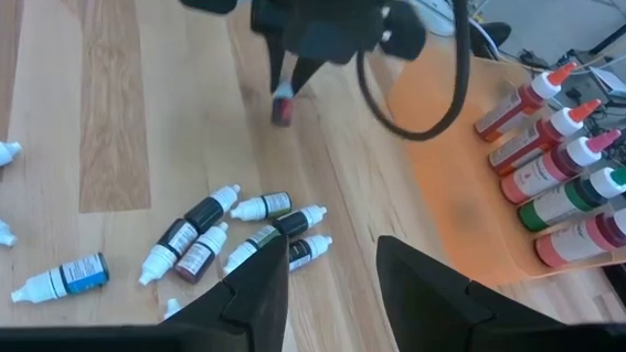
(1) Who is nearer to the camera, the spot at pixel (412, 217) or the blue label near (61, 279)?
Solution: blue label near (61, 279)
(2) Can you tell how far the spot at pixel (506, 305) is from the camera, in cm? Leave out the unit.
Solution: 6.4
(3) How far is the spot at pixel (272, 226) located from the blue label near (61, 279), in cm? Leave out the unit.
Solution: 13.7
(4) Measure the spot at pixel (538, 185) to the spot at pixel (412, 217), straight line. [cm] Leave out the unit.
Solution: 15.7
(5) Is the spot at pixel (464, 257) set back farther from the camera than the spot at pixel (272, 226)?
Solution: Yep.
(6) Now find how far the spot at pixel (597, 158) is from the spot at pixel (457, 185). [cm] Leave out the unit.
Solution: 15.1
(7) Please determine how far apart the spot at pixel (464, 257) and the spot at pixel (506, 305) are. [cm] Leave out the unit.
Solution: 29.1
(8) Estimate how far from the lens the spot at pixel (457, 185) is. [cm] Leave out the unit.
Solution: 33.0
